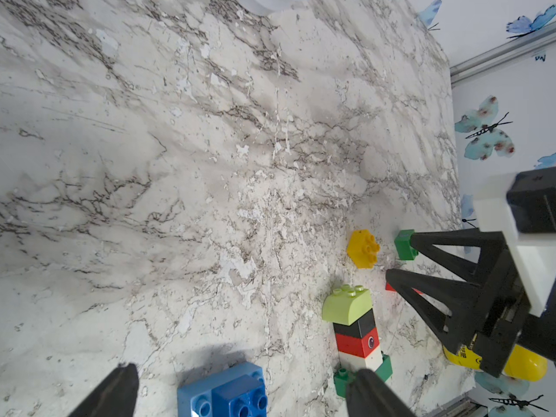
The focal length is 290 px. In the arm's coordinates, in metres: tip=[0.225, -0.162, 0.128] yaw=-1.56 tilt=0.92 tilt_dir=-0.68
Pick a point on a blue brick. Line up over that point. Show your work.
Blue brick: pixel (240, 399)
Going straight down, the gripper lands at: (117, 328)
Gap right in the image ≈ 0.069 m
Gap up in the image ≈ -0.044 m
Image right, in the arm's axes = (cos(yaw), sin(yaw)) = (cos(-1.56), sin(-1.56)) = (0.011, -1.000)
Image up, in the arm's axes = (-sin(yaw), cos(yaw)) = (1.000, 0.011)
Move = gap right · image right + gap up · image up = 0.069 · (0.011, -1.000) + (-0.044) · (1.000, 0.011) = (-0.043, -0.069) m
New position = tip + move = (0.225, -0.162) + (-0.043, -0.069) = (0.182, -0.231) m
Distance to move = √((-0.043)² + (-0.069)²) = 0.081 m
Lined up before moving (within 0.02 m)? 0.081 ≥ 0.02, so no
